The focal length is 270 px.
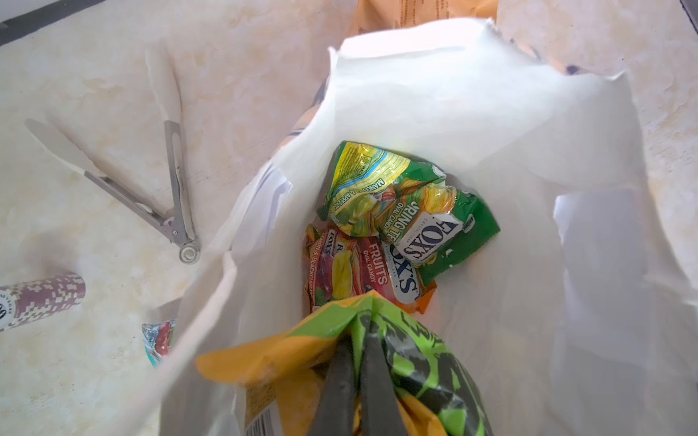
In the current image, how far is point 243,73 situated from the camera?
13.32 inches

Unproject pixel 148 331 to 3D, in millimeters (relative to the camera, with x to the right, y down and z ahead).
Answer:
(-221, 116, 308)

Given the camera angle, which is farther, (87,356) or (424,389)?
(87,356)

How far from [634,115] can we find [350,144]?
5.66 inches

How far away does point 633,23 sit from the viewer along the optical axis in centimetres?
34.1

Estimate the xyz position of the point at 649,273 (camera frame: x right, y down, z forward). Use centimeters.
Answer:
(11.2, 1.9, 9.8)

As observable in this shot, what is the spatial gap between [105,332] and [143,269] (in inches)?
3.16

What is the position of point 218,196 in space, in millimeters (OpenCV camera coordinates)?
(-161, -27, 336)

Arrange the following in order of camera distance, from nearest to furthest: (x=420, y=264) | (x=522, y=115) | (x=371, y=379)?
(x=371, y=379) < (x=522, y=115) < (x=420, y=264)

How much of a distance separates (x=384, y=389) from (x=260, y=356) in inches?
1.47

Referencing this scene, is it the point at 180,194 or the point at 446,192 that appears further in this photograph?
the point at 180,194

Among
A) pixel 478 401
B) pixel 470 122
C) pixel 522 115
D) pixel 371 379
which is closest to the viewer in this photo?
pixel 371 379

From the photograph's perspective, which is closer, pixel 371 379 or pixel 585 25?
pixel 371 379

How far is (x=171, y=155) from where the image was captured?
1.051 ft

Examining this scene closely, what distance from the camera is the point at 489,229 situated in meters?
0.205

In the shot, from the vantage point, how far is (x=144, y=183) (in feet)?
1.101

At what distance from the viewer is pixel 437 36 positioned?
93 mm

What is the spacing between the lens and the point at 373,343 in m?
0.089

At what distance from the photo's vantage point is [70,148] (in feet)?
1.067

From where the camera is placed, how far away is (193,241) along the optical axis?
1.079 feet

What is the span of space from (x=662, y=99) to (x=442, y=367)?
0.497 m

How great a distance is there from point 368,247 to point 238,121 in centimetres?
22.1

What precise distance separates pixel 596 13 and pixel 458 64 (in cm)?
42.5
